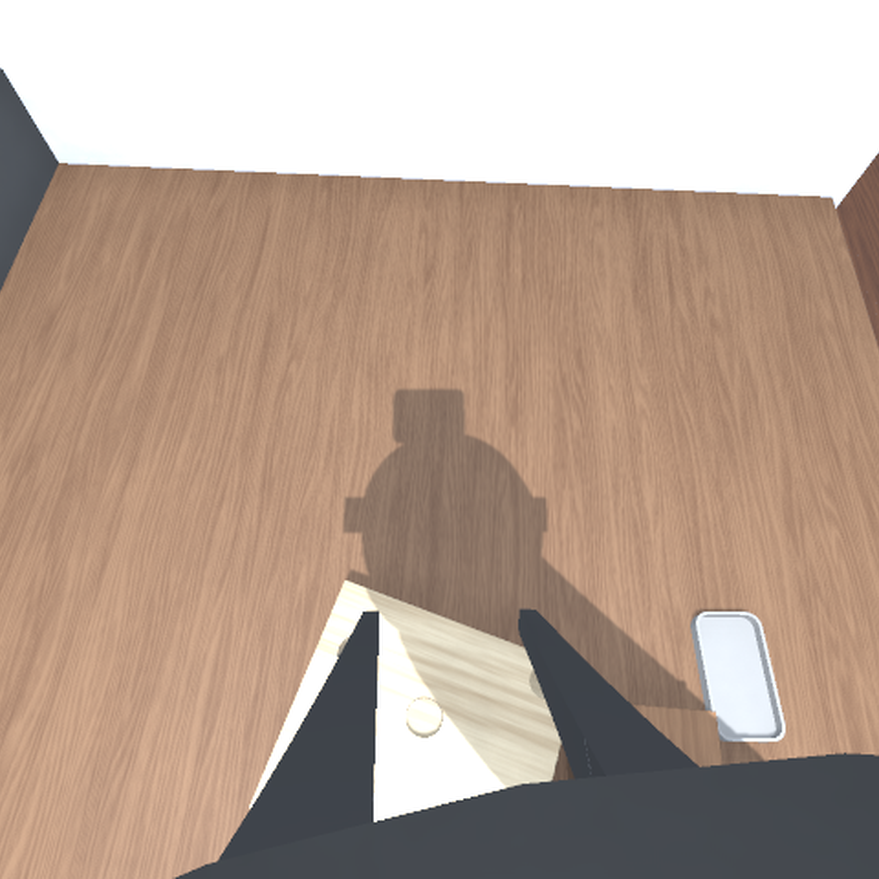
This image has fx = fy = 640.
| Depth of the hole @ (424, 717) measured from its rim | 0.9cm |
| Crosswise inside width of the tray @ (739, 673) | 4.2cm |
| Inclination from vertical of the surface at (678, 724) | 90° |
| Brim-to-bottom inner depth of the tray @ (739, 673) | 0.8cm |
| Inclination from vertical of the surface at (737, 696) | 90° |
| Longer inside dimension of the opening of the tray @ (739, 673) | 7.9cm |
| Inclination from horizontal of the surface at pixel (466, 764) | 0° |
